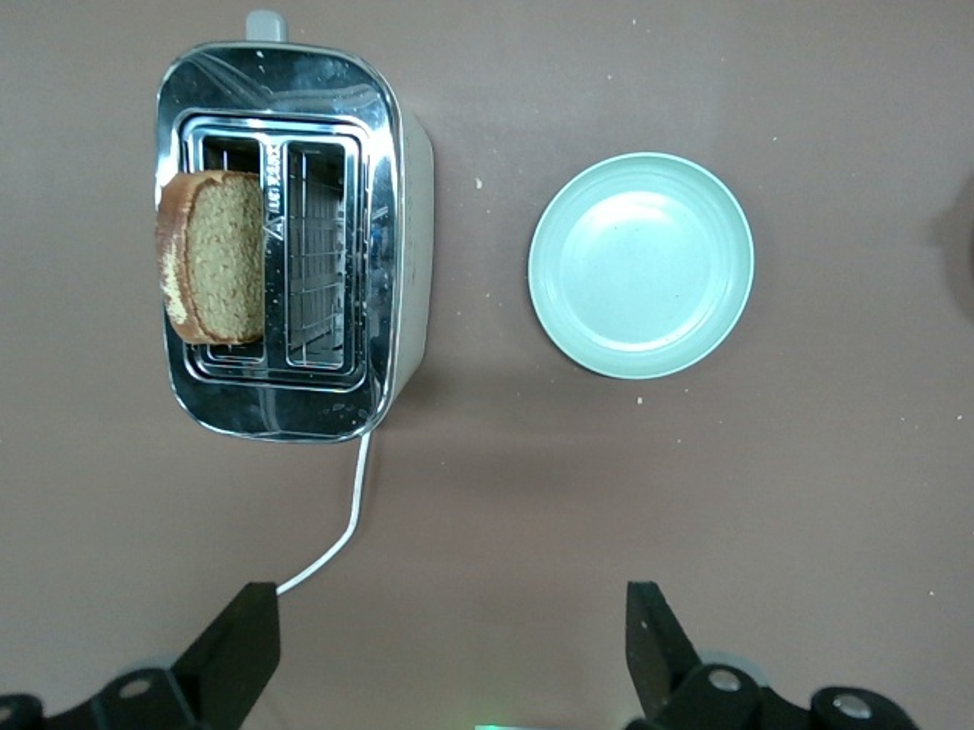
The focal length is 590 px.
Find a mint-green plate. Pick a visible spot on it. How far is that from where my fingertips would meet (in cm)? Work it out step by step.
Where the fingertips would meet: pixel (455, 594), depth ≈ 16.4 cm
Mint-green plate: pixel (639, 263), depth ≈ 53.6 cm
Forward = object depth - fingertip depth = 53.6 - 16.4 = 37.2 cm
Right of the fingertips ≈ 14.5 cm
Down from the fingertips ≈ -16.0 cm
Straight-line distance = √(forward² + right² + down²) = √(37.2² + 14.5² + (-16.0)²) = 43.0 cm
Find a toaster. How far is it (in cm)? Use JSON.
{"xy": [388, 227], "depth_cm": 36.3}
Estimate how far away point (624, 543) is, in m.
0.603
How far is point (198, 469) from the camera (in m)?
0.596
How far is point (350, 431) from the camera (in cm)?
39.3
